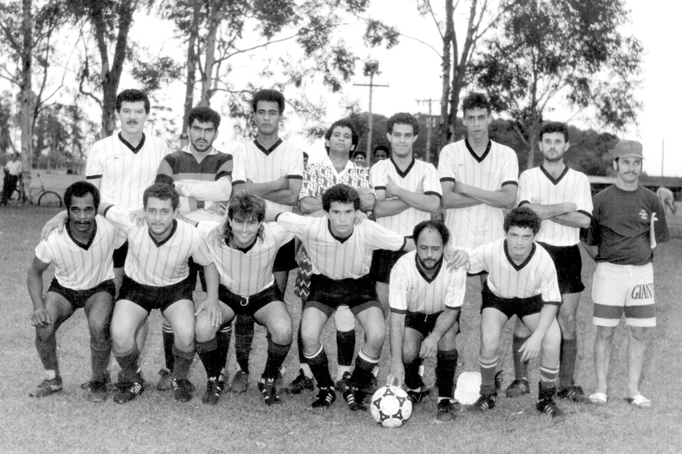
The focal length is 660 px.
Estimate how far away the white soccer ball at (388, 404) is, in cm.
415.6
